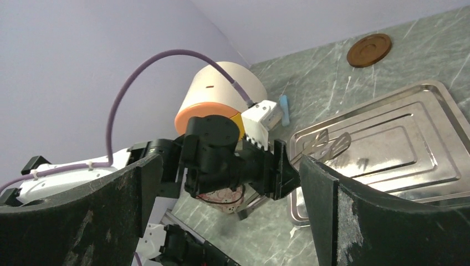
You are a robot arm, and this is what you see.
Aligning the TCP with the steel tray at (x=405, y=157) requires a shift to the right.
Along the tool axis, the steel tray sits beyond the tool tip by 166 millimetres.
